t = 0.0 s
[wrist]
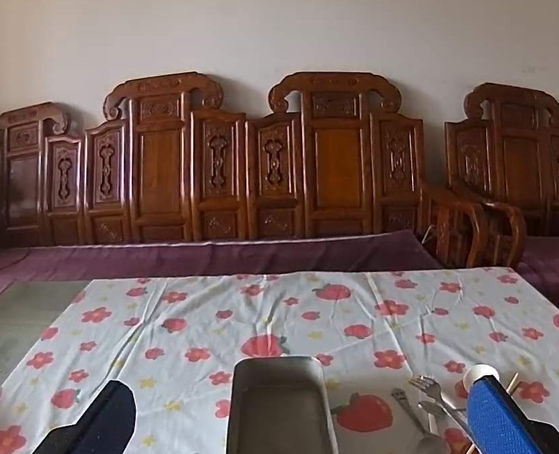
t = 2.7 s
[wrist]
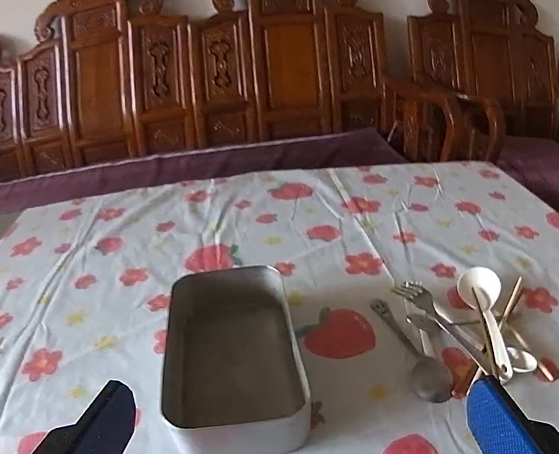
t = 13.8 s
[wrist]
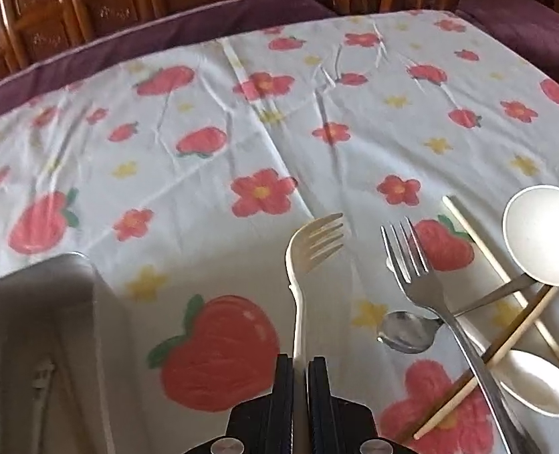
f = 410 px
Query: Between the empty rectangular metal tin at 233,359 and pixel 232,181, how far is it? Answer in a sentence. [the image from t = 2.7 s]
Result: The straight-line distance between pixel 232,181 and the empty rectangular metal tin at 233,359 is 0.48 m.
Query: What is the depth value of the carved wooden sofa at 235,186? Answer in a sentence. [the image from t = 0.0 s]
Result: Measured from the camera, the carved wooden sofa at 235,186 is 1.60 m away.
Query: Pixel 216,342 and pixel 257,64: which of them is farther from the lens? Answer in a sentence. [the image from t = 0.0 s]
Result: When pixel 216,342 and pixel 257,64 are compared by camera distance, the farther is pixel 257,64.
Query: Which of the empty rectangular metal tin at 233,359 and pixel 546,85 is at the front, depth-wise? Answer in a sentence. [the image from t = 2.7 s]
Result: Measured from the camera, the closer of the empty rectangular metal tin at 233,359 and pixel 546,85 is the empty rectangular metal tin at 233,359.
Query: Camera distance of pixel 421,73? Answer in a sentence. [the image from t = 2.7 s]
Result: The range from the camera to pixel 421,73 is 1.41 m.
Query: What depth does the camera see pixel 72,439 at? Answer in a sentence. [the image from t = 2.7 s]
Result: Judging by eye, pixel 72,439 is 0.08 m from the camera.
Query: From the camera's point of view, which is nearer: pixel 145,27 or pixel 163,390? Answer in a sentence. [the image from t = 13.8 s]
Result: Between pixel 145,27 and pixel 163,390, the one closer to the camera is pixel 163,390.
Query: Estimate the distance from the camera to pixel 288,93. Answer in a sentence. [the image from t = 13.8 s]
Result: Pixel 288,93 appears at a camera distance of 0.43 m.
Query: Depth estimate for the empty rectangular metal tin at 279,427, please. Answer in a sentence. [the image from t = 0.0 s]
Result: The distance between the camera and the empty rectangular metal tin at 279,427 comes out to 0.49 m.
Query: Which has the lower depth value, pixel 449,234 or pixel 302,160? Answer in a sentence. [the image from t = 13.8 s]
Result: Between pixel 302,160 and pixel 449,234, the nearer to the camera turns out to be pixel 449,234.
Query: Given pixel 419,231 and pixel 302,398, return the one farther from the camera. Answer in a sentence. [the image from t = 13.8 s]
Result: Measured from the camera, the farther of pixel 419,231 and pixel 302,398 is pixel 419,231.
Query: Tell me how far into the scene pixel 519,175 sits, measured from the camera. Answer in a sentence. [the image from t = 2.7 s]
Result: The camera is separated from pixel 519,175 by 1.01 m.
